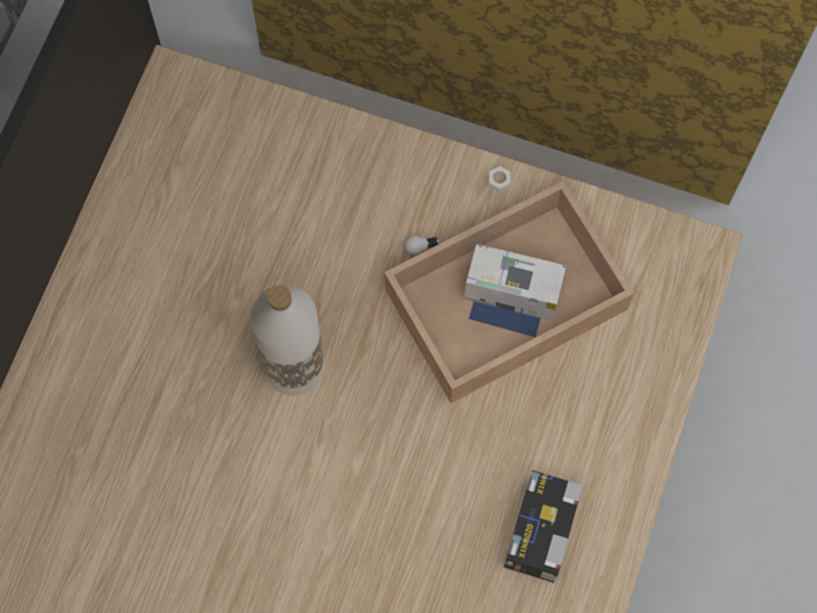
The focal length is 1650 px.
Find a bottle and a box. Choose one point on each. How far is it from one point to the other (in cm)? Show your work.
Bottle: at (288, 339), depth ≈ 216.6 cm
Box: at (543, 526), depth ≈ 226.7 cm
Difference across the image ≈ 43.0 cm
Depth difference = 226.7 - 216.6 = 10.1 cm
Distance = sqrt(difference across the image^2 + depth difference^2) = sqrt(43.0^2 + 10.1^2) = 44.2 cm
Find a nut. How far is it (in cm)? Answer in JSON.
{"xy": [500, 173], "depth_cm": 250.1}
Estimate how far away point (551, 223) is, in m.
2.481
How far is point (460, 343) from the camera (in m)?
2.419
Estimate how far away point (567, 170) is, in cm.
325.3
